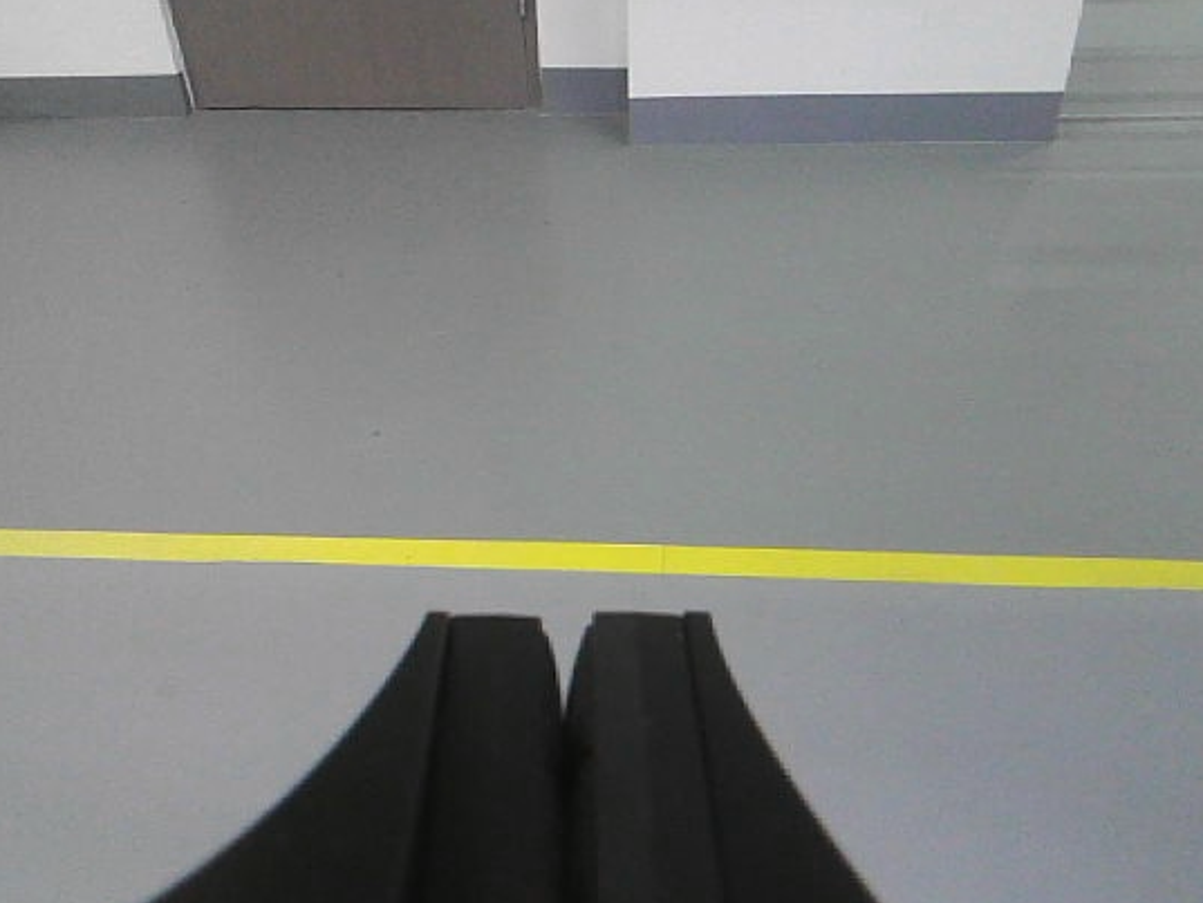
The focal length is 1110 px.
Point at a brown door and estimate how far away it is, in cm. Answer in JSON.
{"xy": [341, 12], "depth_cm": 271.5}
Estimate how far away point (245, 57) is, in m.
2.80
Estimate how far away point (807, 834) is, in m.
0.10
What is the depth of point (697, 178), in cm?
237.0
